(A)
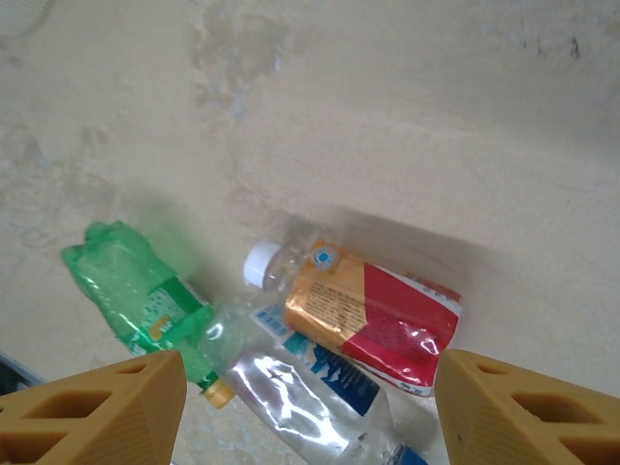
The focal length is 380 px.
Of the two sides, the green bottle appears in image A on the left.
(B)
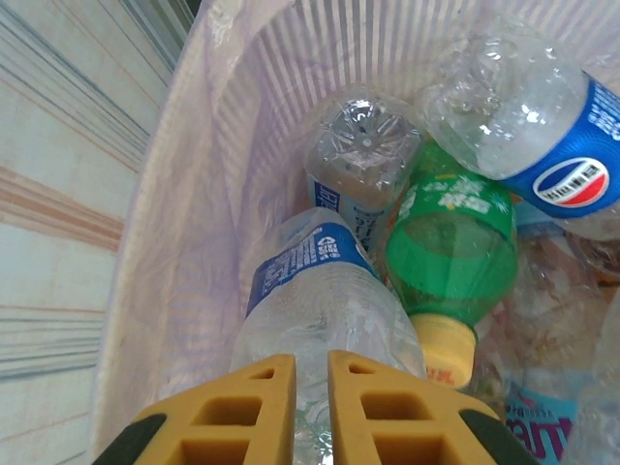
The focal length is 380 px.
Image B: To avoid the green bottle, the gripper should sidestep left.
